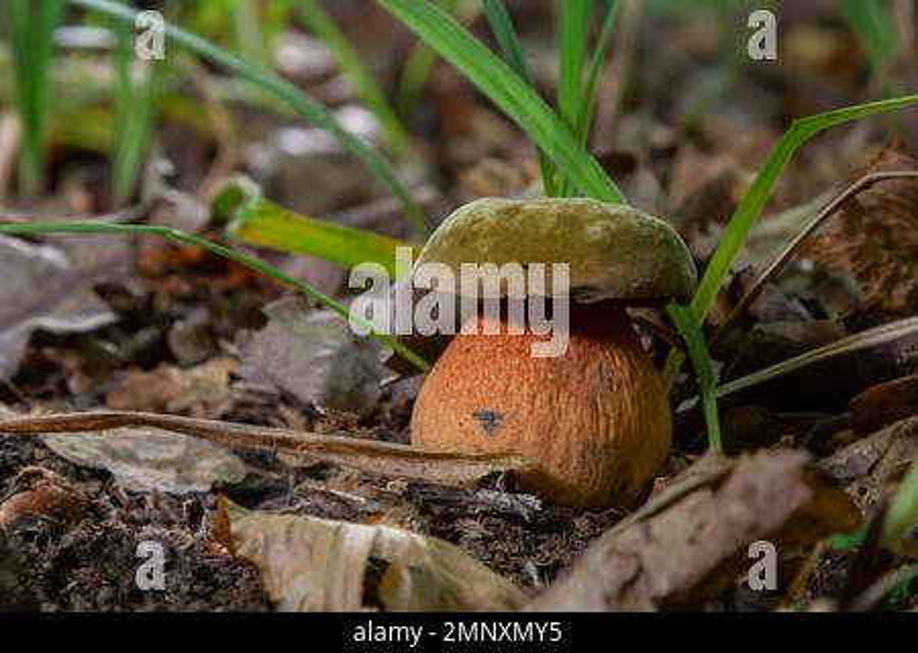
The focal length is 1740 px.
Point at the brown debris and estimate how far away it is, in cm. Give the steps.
Location: (706, 537)
Endpoints: (531, 607), (829, 484)
Apparent size = √((829 - 531)² + (607 - 484)²) = 322 px
True size ≈ 7.0 cm
Distance = focal length · true size / apparent size = 1740 · 7.0 / 322 = 37.8 cm
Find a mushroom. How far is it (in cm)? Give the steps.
Location: (578, 386)
Endpoints: (557, 500), (562, 203)
Apparent size = √((562 - 557)² + (500 - 203)²) = 297 px
True size ≈ 7.9 cm
Distance = focal length · true size / apparent size = 1740 · 7.9 / 297 = 46.3 cm
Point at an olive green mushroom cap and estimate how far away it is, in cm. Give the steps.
Location: (572, 241)
Endpoints: (439, 227), (694, 266)
Apparent size = √((694 - 439)² + (266 - 227)²) = 258 px
True size ≈ 6.6 cm
Distance = focal length · true size / apparent size = 1740 · 6.6 / 258 = 44.5 cm
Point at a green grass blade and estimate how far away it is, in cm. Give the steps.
Location: (298, 229)
Endpoints: (213, 203), (415, 254)
Apparent size = √((415 - 213)² + (254 - 203)²) = 208 px
True size ≈ 6.8 cm
Distance = focal length · true size / apparent size = 1740 · 6.8 / 208 = 56.9 cm
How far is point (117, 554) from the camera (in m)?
0.436
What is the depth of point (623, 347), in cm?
47.7
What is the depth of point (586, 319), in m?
0.478
